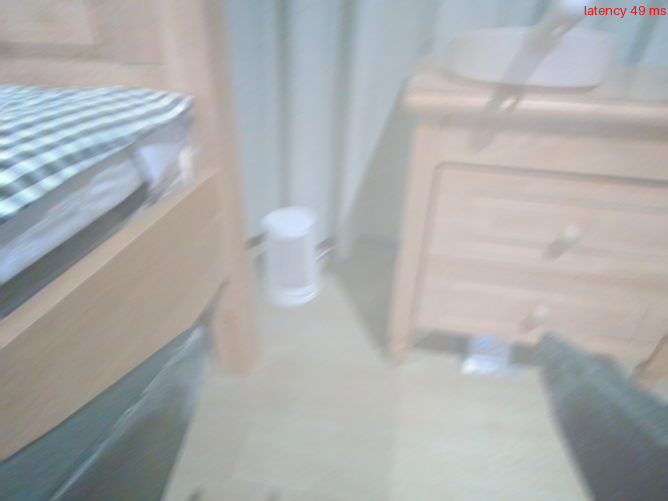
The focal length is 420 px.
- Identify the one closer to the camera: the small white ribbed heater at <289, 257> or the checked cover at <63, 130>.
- the checked cover
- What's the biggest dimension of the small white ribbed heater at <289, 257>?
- around 8.6 inches
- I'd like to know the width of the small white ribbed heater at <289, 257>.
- around 4.5 inches
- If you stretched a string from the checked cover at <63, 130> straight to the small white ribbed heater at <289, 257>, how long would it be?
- around 22.5 inches
